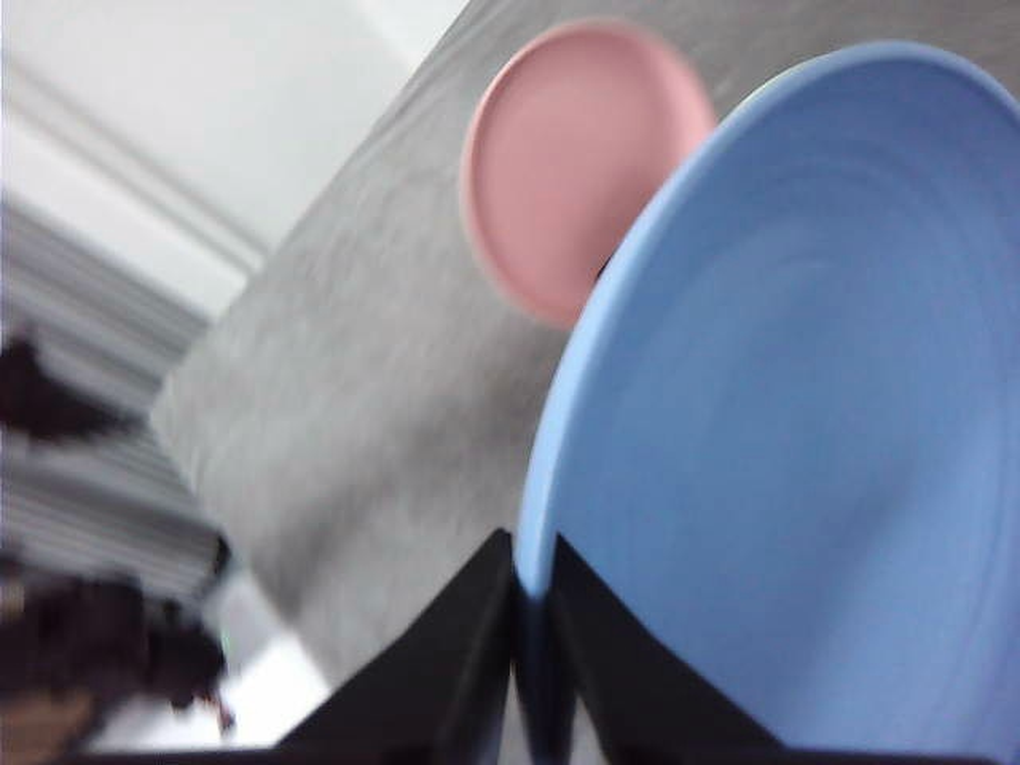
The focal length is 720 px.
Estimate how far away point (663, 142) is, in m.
0.49
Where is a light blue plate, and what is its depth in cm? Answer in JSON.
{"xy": [776, 455], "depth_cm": 14.5}
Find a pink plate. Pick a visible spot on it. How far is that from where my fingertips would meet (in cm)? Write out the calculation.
Where the fingertips would meet: pixel (528, 552), depth ≈ 12.3 cm
Pink plate: pixel (582, 126), depth ≈ 47.8 cm
Ahead = object depth − fingertip depth = 47.8 − 12.3 = 35.5 cm
Right of the fingertips ≈ 3.9 cm
Down from the fingertips ≈ -19.8 cm
Straight-line distance = √(ahead² + right² + down²) = √(35.5² + 3.9² + (-19.8)²) = 40.8 cm
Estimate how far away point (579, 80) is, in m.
0.47
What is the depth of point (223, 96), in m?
1.39
